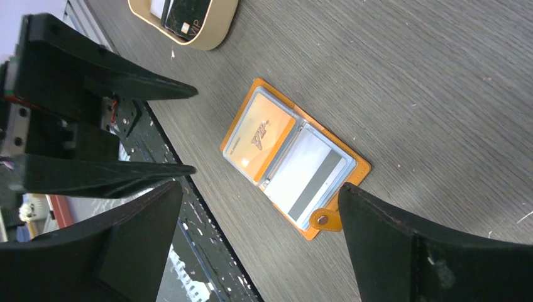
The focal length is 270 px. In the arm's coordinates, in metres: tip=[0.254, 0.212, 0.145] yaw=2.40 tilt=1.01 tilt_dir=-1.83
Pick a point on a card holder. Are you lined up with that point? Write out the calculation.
Card holder: pixel (283, 151)
Going straight down, the gripper lands at: (340, 171)
Error right in the picture: about -0.061 m
Error up in the picture: about 0.018 m
Picture right, in the arm's axes = (cos(yaw), sin(yaw)) = (cos(2.40), sin(2.40)) = (-0.737, 0.675)
Picture up, in the arm's axes = (-sin(yaw), cos(yaw)) = (-0.675, -0.737)
Move = error right * picture right + error up * picture up = -0.061 * (-0.737, 0.675) + 0.018 * (-0.675, -0.737) = (0.033, -0.054) m
New position = tip + move = (0.254, 0.212) + (0.033, -0.054) = (0.287, 0.158) m
Distance to move = sqrt(0.033^2 + (-0.054)^2) = 0.063 m
Lined up (within 0.02 m)? 0.063 >= 0.02, so no
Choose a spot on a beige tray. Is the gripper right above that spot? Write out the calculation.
Beige tray: pixel (210, 37)
Going straight down, the gripper lands at: (340, 171)
Error right in the picture: about -0.151 m
Error up in the picture: about 0.152 m
Picture right, in the arm's axes = (cos(yaw), sin(yaw)) = (cos(2.40), sin(2.40)) = (-0.737, 0.675)
Picture up, in the arm's axes = (-sin(yaw), cos(yaw)) = (-0.675, -0.737)
Move = error right * picture right + error up * picture up = -0.151 * (-0.737, 0.675) + 0.152 * (-0.675, -0.737) = (0.009, -0.214) m
New position = tip + move = (0.254, 0.212) + (0.009, -0.214) = (0.263, -0.002) m
Distance to move = sqrt(0.009^2 + (-0.214)^2) = 0.214 m
Lined up (within 0.02 m)? 0.214 >= 0.02, so no
